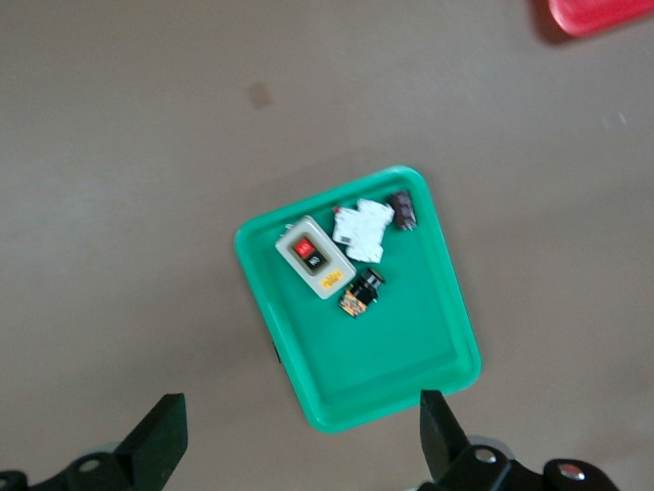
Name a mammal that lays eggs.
The echidna is a mammal that lays eggs.
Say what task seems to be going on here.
The gripper seems to be picking up or placing small parts at the tray, though the photo doesn't show which.
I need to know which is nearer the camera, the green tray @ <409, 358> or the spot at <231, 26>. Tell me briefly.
Going with the spot at <231, 26>.
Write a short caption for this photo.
A robot gripper hovers near a tray of small electrical-looking parts on a plain surface.
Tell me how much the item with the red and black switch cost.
I can't tell its price from the photo.
